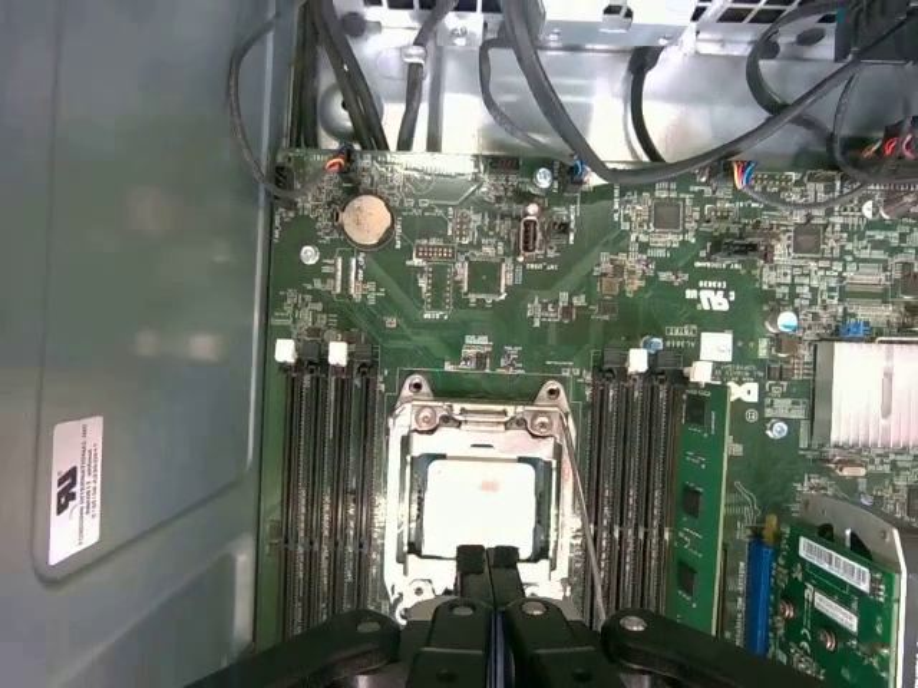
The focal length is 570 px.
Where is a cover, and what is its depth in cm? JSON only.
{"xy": [481, 419], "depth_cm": 22.7}
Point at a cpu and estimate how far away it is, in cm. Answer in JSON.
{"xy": [481, 508], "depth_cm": 22.5}
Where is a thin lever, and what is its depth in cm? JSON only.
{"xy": [581, 518], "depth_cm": 23.1}
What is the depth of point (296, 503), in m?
0.23
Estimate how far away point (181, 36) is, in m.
0.16
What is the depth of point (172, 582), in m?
0.17
